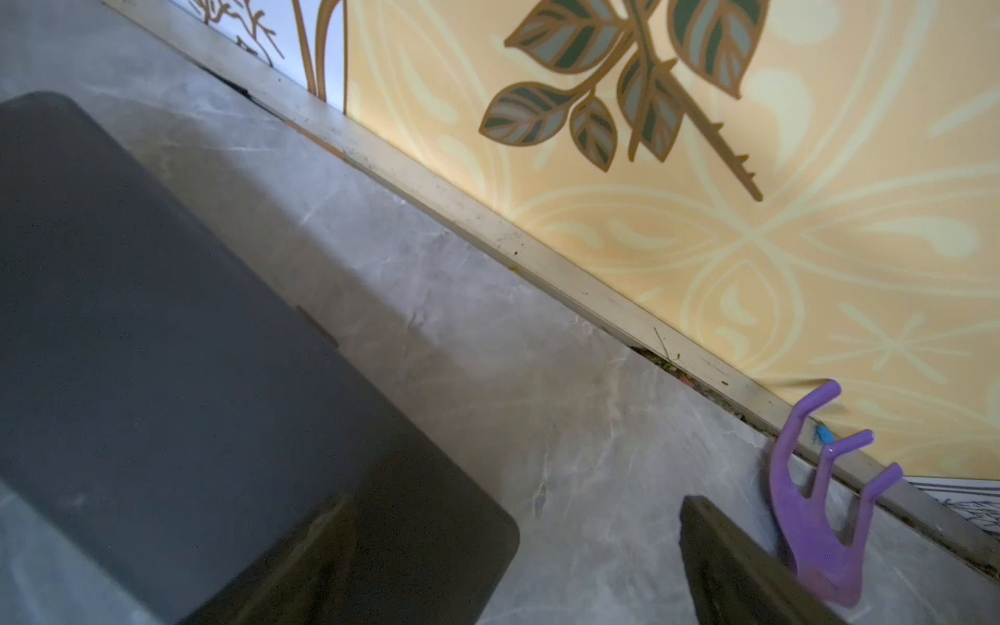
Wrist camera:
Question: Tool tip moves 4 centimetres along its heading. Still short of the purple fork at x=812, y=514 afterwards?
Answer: Yes.

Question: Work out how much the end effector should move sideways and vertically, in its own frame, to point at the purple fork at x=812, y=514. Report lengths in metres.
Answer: right 0.165, down 0.090

